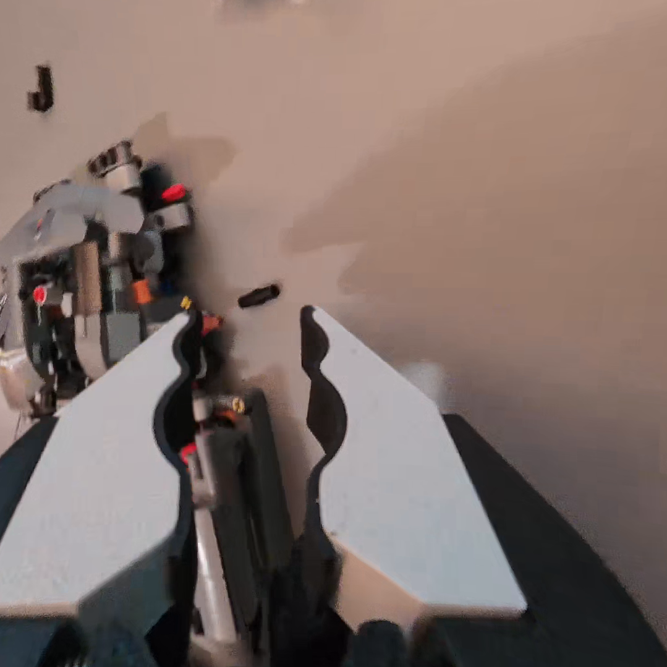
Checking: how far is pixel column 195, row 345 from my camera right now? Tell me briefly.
About 0.122 meters.

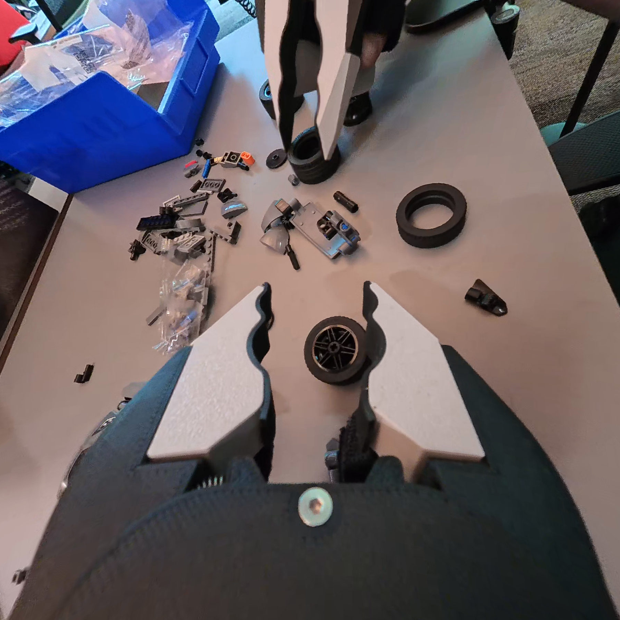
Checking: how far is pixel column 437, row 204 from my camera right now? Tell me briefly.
About 0.192 meters.

